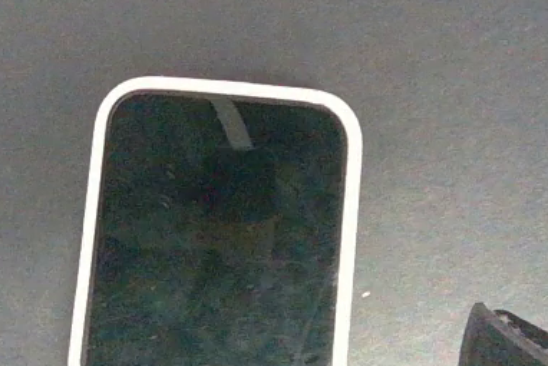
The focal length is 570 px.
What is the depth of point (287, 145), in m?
0.163
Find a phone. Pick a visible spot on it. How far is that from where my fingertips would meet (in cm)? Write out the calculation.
Where the fingertips would meet: pixel (203, 339), depth ≈ 9.6 cm
Phone: pixel (208, 355), depth ≈ 16.2 cm
Forward = object depth − fingertip depth = 16.2 − 9.6 = 6.6 cm
Right of the fingertips ≈ 0.2 cm
Down from the fingertips ≈ 2.8 cm
Distance = √(forward² + right² + down²) = √(6.6² + 0.2² + 2.8²) = 7.2 cm
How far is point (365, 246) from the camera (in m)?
0.166
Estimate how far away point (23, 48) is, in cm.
17.8
